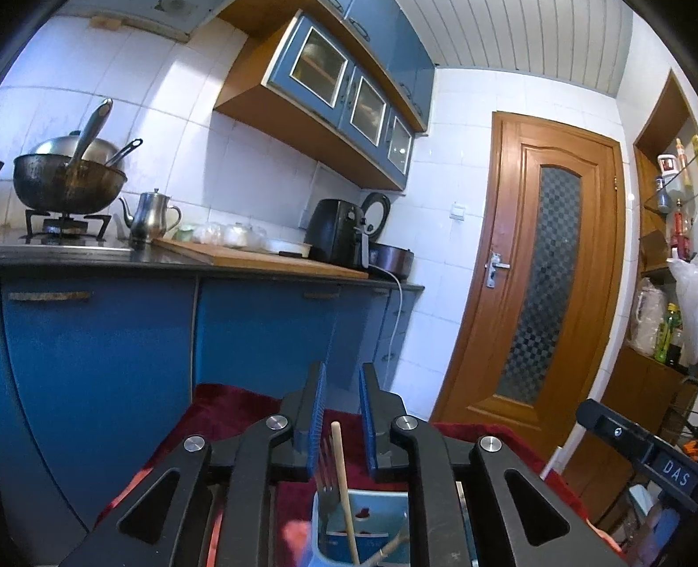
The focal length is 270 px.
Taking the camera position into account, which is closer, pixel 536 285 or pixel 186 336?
pixel 186 336

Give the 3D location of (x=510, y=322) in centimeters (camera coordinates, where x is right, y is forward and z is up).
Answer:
(83.0, 121.1, -19.0)

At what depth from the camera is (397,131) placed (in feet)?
4.316

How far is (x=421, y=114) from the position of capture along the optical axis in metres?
1.346

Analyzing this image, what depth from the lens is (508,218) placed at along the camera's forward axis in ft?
4.027

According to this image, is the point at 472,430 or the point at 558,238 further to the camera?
the point at 558,238

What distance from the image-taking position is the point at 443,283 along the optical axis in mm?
1433

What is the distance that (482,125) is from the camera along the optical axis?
130.0cm

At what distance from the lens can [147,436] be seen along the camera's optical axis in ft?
1.182

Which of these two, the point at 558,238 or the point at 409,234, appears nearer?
the point at 558,238

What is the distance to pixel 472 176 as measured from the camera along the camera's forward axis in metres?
1.350

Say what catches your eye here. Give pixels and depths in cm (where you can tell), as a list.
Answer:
- wooden chopstick (344,486)
- utensil holder (363,534)
- red cloth (231,417): 32.6 cm

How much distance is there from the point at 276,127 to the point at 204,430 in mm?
1060

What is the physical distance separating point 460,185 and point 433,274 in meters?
0.538

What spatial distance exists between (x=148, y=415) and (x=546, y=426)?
169.2 centimetres

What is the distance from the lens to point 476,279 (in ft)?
4.314

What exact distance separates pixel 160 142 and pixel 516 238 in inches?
63.10

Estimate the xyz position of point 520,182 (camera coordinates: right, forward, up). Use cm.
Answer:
(92.1, 118.6, 56.0)
